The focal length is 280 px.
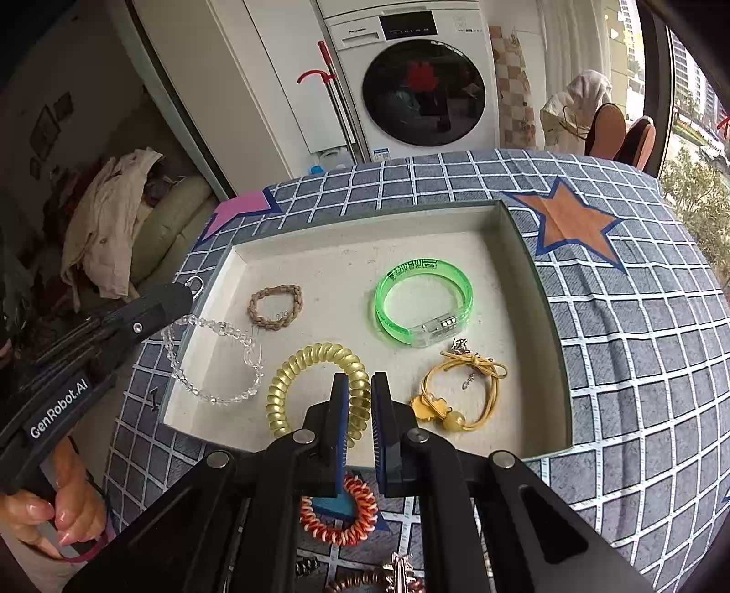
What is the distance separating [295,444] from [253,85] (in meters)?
1.019

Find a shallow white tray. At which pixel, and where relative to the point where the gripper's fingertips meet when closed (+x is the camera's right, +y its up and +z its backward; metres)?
[508, 293], offset (0.118, 0.051, -0.069)

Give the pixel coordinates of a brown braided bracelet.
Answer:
(275, 307)

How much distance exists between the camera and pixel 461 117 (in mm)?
884

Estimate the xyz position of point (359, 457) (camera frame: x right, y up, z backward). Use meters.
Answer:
(0.002, -0.093, -0.163)

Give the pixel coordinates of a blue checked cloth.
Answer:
(639,365)

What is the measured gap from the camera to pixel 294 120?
99.1 centimetres

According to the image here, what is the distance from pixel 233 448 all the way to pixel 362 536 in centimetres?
11.8

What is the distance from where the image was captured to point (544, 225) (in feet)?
0.744

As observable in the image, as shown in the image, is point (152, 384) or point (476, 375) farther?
point (152, 384)

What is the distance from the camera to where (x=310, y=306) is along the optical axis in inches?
9.60

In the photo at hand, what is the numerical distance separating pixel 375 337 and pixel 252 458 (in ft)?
0.490

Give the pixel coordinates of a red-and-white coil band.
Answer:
(340, 516)

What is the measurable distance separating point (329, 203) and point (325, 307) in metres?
0.170

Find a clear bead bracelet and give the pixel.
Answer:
[215, 361]

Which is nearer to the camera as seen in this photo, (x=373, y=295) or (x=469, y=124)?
(x=373, y=295)

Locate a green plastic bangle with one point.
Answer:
(423, 301)

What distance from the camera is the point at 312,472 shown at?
0.211ft

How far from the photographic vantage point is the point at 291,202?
0.372m

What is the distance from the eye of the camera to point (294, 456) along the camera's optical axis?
6.6 cm

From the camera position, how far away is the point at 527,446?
0.444 feet

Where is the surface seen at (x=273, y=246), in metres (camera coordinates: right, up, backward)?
(-0.090, 0.070, -0.288)
